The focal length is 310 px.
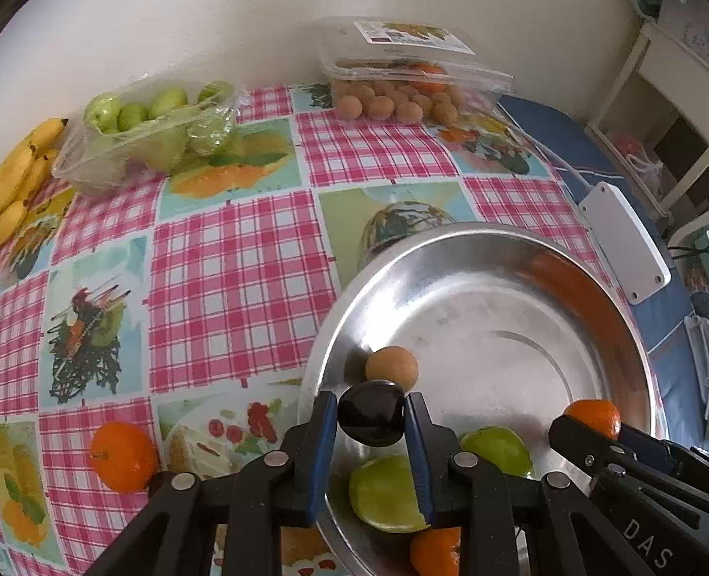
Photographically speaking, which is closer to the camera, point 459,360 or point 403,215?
point 459,360

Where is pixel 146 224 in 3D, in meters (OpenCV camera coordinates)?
(-0.161, -0.053, 0.199)

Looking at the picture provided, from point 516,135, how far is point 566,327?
0.811 feet

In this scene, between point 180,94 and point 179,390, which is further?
point 180,94

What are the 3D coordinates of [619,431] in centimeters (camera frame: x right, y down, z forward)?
(14.5, 7.4, 10.8)

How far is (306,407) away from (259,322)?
6.8 cm

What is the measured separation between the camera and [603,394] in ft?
0.528

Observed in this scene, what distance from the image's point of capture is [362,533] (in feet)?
0.353

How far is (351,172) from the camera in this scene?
23.0cm

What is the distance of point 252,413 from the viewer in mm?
149

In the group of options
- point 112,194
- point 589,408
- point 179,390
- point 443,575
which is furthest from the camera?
point 112,194

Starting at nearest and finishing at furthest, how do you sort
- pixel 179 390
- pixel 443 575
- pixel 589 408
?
pixel 443 575 → pixel 589 408 → pixel 179 390

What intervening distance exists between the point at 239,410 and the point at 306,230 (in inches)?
4.75

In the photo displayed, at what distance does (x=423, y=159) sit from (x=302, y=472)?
248 millimetres

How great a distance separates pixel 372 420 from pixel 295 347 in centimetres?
7.1

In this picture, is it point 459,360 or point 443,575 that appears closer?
point 443,575

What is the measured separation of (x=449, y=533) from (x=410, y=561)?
25 mm

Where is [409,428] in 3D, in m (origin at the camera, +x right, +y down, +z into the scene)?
(0.019, 0.049, 0.098)

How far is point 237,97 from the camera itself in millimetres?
206

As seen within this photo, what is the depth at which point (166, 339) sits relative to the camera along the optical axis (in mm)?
163

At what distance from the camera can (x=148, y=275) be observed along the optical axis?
18.1cm

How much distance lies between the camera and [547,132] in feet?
1.071

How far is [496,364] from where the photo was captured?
172 mm
